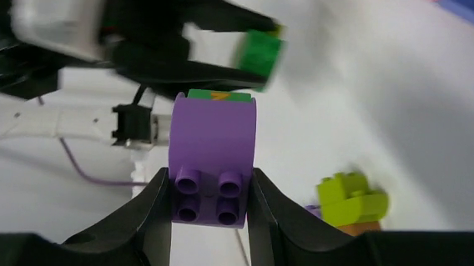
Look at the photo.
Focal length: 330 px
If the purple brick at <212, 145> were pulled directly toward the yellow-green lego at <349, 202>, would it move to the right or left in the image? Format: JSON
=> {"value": "right"}
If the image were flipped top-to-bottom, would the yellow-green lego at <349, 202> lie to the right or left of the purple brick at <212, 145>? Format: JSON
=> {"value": "right"}
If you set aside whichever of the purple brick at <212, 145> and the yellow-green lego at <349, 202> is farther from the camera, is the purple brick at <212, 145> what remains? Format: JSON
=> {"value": "yes"}
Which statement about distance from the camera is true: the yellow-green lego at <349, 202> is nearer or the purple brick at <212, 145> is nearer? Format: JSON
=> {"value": "the purple brick is nearer"}
